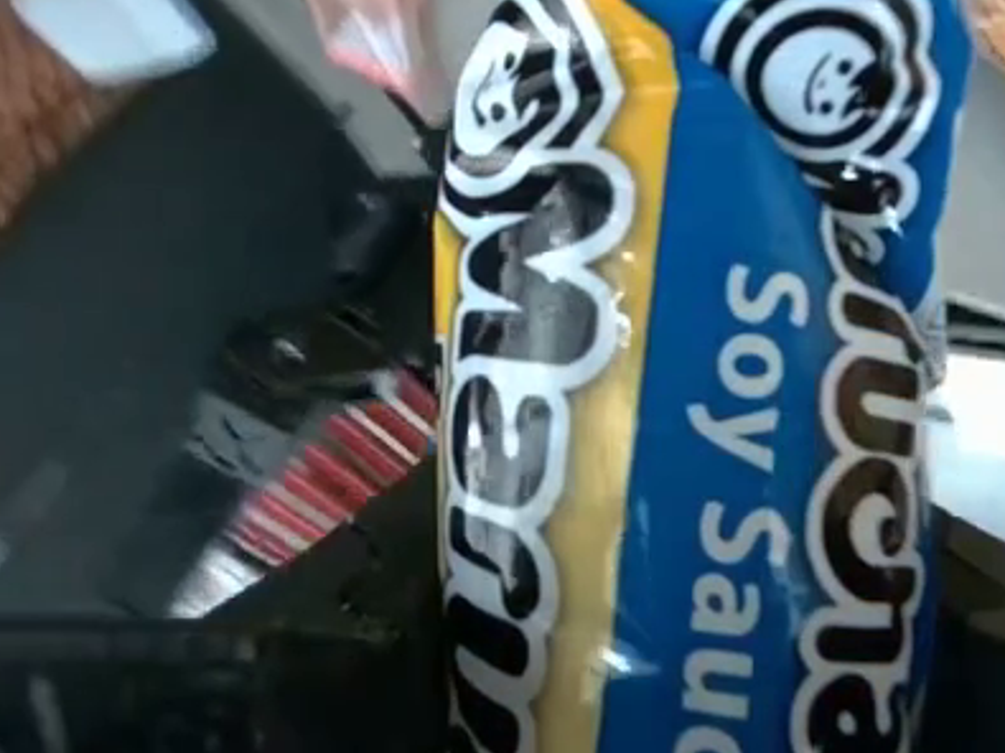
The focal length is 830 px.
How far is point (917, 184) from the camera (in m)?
0.063
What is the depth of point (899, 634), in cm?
5.9
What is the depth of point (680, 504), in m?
0.057
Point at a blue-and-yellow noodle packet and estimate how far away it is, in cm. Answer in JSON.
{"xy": [695, 186], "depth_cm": 6.0}
